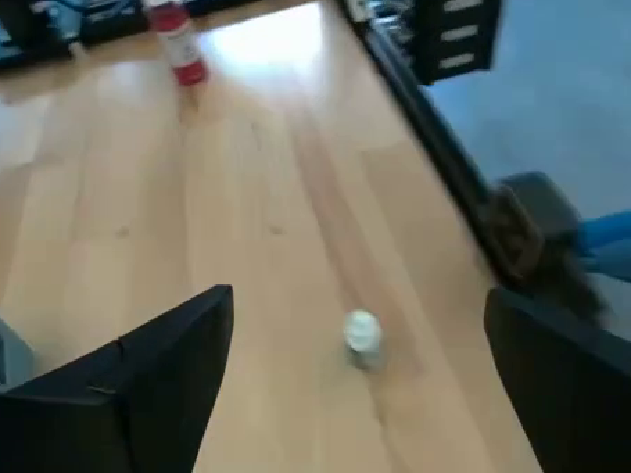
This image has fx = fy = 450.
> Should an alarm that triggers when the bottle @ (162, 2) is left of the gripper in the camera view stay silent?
No.
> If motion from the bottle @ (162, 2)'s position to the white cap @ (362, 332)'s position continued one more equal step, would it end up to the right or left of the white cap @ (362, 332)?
Right.
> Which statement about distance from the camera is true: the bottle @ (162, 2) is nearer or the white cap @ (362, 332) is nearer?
The white cap is nearer.
